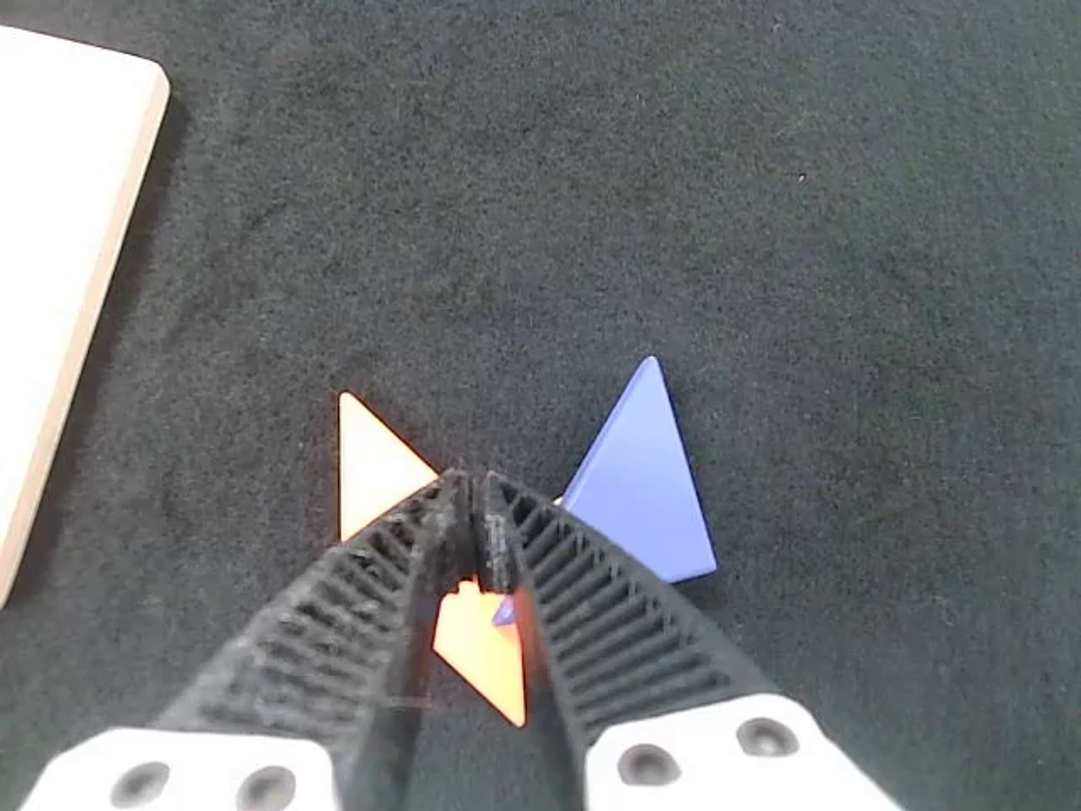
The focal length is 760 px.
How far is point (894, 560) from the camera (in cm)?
18.2
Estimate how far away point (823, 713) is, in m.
0.170
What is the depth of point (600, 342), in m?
0.184
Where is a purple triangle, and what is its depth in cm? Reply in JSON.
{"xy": [632, 489], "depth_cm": 15.9}
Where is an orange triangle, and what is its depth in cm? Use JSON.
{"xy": [384, 472], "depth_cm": 16.3}
